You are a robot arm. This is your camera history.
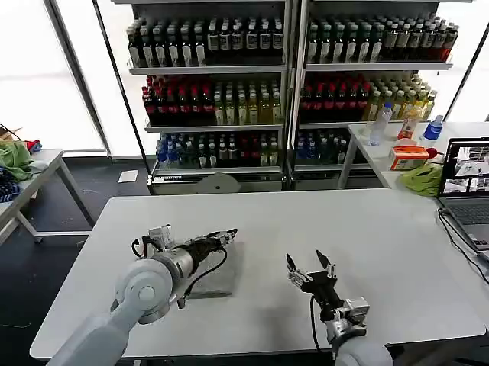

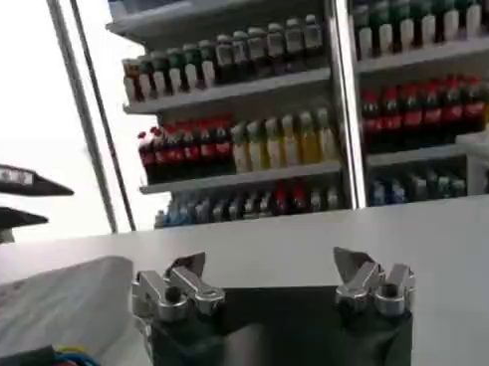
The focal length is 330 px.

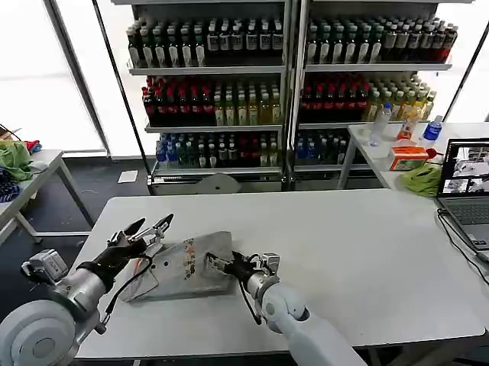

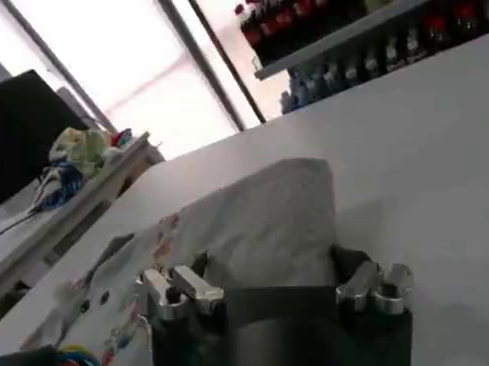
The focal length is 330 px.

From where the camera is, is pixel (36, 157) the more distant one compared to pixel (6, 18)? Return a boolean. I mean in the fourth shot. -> False
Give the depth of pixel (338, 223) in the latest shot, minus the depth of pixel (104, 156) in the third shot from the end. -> -79.3 inches.
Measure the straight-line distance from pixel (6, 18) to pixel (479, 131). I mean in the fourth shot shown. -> About 126.0 inches.
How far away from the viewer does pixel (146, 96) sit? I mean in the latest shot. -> About 101.1 inches.
